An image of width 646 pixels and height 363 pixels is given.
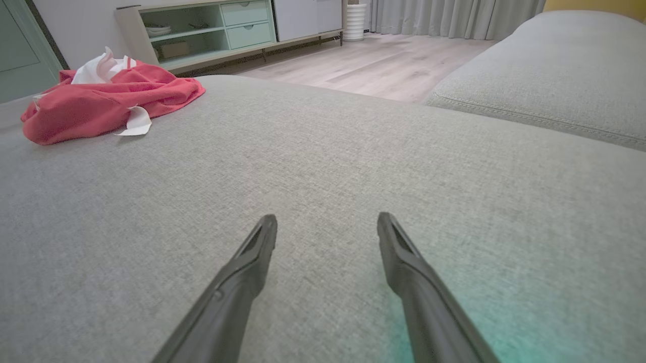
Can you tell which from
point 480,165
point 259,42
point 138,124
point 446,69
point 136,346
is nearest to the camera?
point 136,346

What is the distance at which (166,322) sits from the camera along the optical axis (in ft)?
0.320

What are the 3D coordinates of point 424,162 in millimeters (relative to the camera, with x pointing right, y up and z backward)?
(67, 26, -165)

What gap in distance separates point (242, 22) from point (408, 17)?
2.232m

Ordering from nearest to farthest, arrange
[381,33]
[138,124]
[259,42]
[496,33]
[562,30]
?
1. [138,124]
2. [562,30]
3. [259,42]
4. [496,33]
5. [381,33]

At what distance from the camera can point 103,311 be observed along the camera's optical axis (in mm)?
104

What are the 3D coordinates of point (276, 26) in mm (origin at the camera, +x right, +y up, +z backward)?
(-383, 1445, -2027)

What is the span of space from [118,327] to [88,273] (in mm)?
44

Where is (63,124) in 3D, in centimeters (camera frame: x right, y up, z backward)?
(-26.0, 7.7, -23.8)

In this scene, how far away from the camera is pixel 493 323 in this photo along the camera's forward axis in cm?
8.6

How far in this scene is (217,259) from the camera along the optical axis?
0.117 metres

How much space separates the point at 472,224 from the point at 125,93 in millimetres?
328

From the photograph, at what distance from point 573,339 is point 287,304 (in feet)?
0.330

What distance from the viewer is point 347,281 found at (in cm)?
10.2

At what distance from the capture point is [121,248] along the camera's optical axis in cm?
12.9

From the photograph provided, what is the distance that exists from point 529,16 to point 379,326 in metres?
3.567

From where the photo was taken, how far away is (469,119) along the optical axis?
23.1cm

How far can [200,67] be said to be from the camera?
6.714ft

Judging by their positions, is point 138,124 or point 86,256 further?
point 138,124

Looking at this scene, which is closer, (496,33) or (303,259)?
(303,259)

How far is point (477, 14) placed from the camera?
2.580m

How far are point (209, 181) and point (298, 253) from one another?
9.0 cm

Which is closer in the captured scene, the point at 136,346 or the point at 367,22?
the point at 136,346
